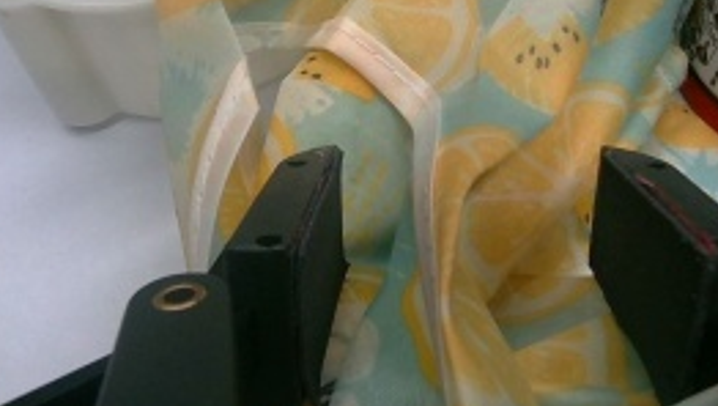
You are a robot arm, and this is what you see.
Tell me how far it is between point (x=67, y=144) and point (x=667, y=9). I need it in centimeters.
14 cm
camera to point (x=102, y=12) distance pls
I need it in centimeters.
11 cm
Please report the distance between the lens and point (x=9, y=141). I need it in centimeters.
15 cm
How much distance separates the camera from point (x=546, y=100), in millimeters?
108 mm
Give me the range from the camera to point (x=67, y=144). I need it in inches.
6 in
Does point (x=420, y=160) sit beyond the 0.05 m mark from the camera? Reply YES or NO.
YES
